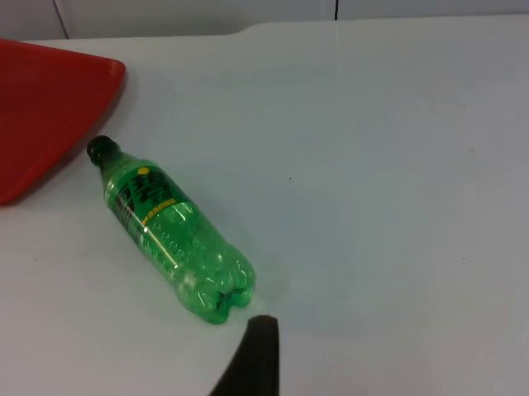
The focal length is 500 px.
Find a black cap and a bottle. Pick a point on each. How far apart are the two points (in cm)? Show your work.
Black cap: pixel (102, 144), depth ≈ 52.1 cm
Bottle: pixel (212, 276), depth ≈ 40.8 cm
Difference across the image ≈ 17.4 cm
Depth difference = 52.1 - 40.8 = 11.3 cm
Total distance = sqrt(difference across the image^2 + depth difference^2) = sqrt(17.4^2 + 11.3^2) = 20.7 cm
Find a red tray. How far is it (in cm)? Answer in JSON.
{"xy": [55, 91], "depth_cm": 63.5}
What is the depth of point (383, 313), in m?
0.427
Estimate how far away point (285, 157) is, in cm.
55.1
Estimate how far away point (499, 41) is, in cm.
67.0
